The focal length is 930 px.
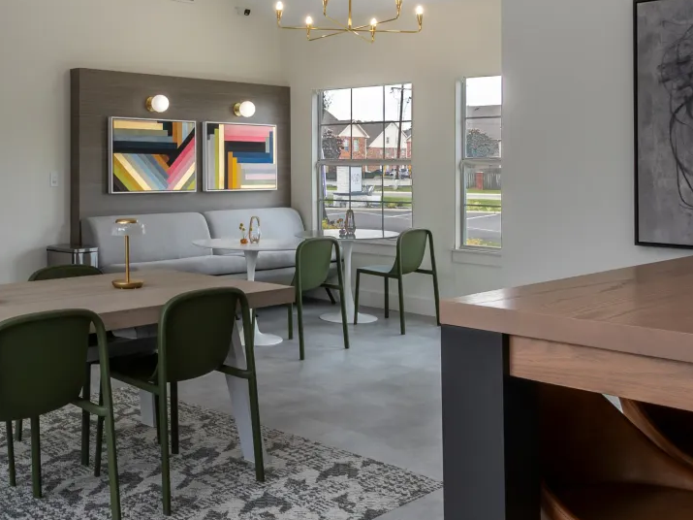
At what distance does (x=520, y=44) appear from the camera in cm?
436

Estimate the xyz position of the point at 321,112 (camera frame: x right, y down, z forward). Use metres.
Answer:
(-0.27, -1.36, 8.66)

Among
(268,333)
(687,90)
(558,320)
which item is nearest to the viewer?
(558,320)

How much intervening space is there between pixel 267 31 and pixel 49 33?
2324 mm

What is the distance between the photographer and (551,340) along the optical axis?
1.28 m

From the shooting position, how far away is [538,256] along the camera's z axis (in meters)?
4.41

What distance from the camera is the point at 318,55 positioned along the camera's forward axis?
850 cm

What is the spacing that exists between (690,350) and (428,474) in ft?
8.74

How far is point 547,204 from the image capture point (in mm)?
4363

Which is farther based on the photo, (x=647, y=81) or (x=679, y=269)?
(x=647, y=81)

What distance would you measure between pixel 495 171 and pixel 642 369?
254 inches

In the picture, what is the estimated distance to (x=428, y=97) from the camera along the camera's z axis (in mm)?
7767

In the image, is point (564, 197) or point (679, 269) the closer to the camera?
point (679, 269)

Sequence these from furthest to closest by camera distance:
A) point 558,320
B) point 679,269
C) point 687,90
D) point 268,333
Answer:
1. point 268,333
2. point 687,90
3. point 679,269
4. point 558,320

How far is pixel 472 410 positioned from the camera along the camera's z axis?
134 centimetres

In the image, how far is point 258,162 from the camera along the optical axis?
8.49 meters

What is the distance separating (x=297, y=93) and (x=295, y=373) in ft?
12.7

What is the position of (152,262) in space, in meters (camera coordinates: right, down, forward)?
(-1.56, 0.02, 7.26)

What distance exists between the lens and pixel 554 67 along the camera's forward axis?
4301 mm

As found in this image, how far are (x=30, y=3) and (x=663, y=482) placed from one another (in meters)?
6.21

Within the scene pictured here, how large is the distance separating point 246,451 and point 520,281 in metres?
1.67

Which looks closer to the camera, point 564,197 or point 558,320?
point 558,320

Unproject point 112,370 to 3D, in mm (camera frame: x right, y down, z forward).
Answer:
(-922, 433, 3545)
